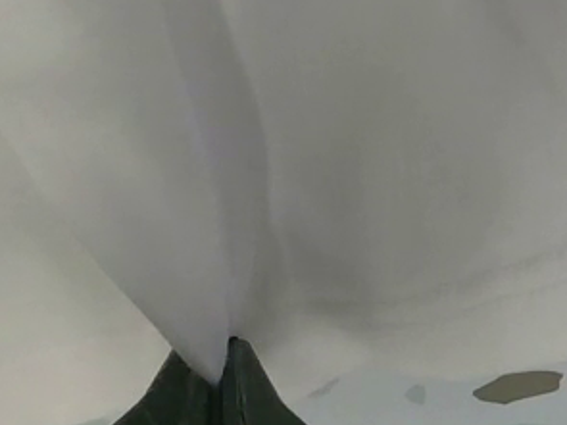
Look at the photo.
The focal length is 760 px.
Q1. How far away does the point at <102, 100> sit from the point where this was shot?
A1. 12.6 centimetres, roughly.

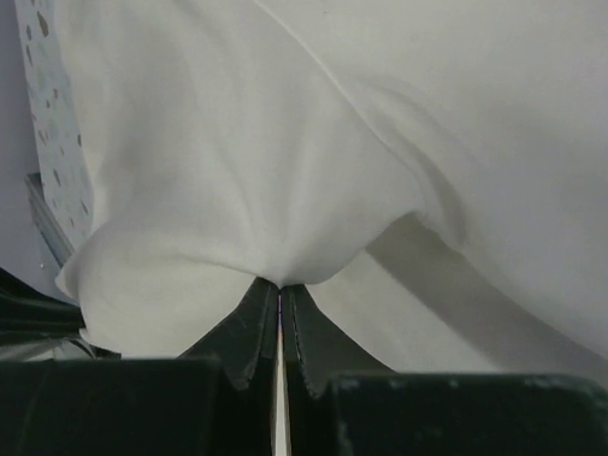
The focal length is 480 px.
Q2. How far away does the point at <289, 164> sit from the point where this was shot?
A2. 15.8 centimetres, roughly.

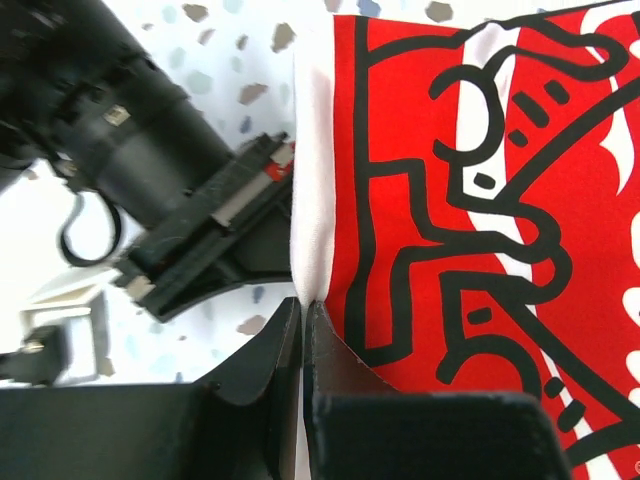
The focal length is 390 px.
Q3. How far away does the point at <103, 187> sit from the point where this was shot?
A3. 16.4 centimetres, roughly.

